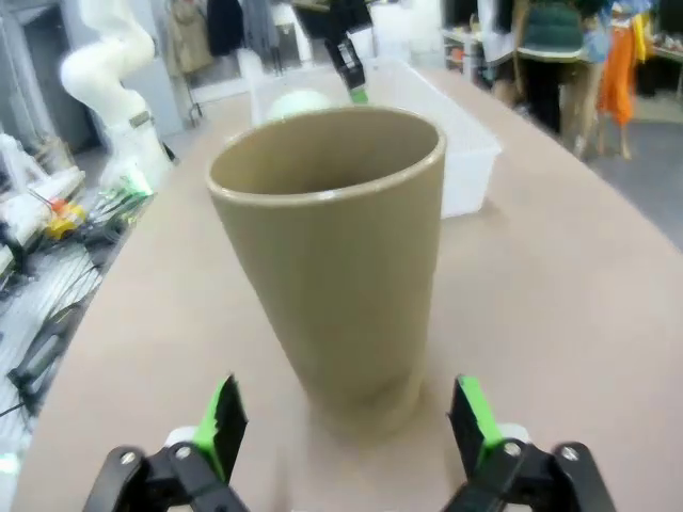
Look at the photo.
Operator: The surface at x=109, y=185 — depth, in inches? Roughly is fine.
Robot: 31 in
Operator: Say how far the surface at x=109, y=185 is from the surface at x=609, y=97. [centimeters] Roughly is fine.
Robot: 278 cm
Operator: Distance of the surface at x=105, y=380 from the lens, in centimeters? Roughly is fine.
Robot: 26 cm
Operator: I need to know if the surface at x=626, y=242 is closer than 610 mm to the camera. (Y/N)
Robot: Y
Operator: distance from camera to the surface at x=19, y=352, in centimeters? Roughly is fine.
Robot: 49 cm
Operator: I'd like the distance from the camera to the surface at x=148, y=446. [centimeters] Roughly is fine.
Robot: 21 cm
